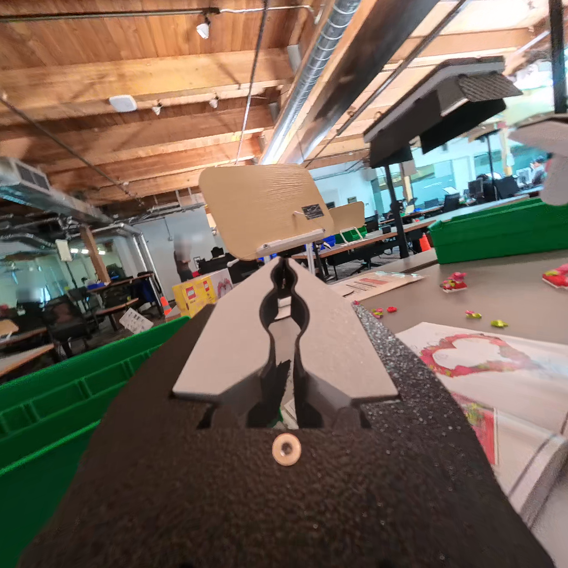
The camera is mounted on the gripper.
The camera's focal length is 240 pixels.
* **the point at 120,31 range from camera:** 244.1 cm
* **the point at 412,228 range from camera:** 209.3 cm
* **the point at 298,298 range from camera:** 10.1 cm
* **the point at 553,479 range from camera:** 13.2 cm
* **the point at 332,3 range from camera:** 197.8 cm
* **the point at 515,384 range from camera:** 19.5 cm
